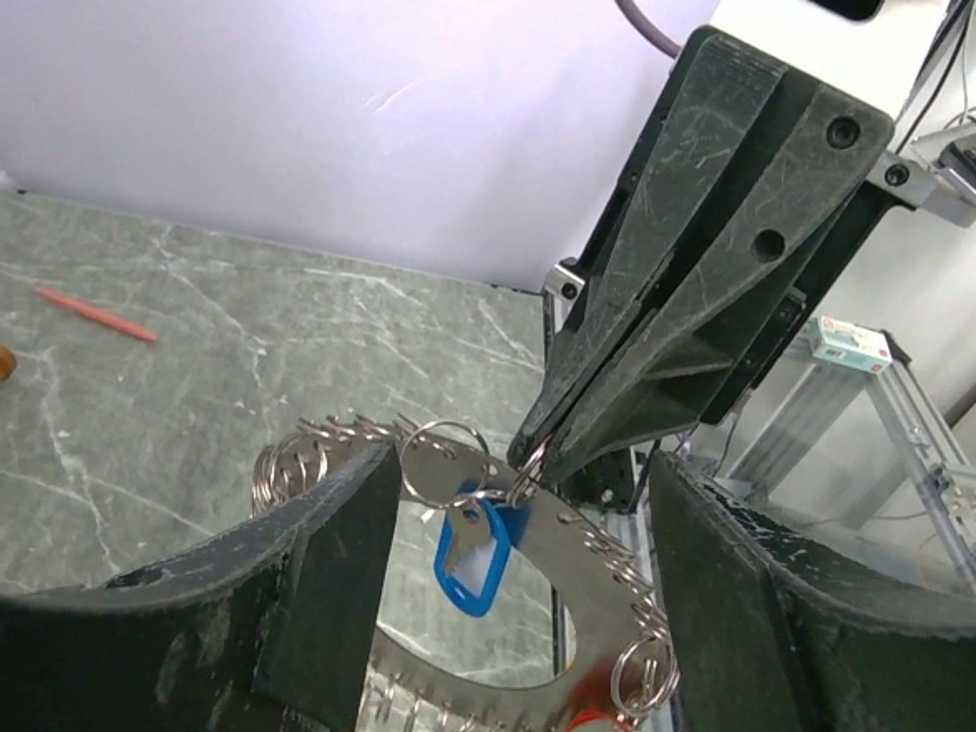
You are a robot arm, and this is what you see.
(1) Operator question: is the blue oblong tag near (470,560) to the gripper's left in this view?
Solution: Yes.
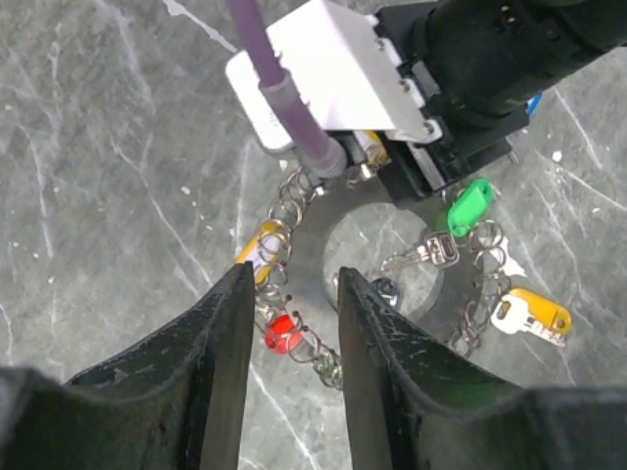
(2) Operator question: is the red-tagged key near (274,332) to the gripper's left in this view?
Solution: Yes.
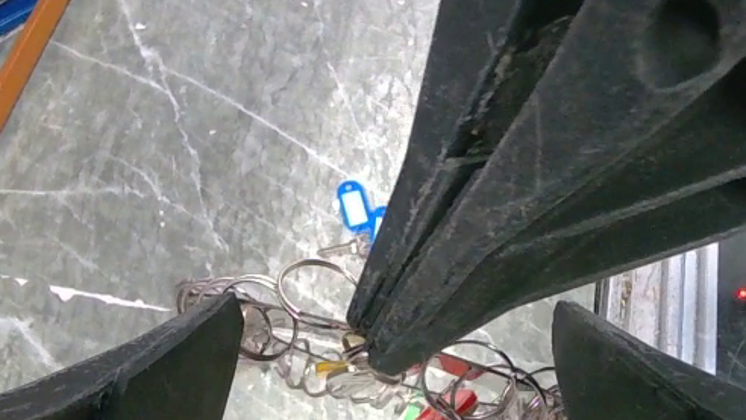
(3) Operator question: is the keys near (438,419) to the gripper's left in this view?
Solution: No.
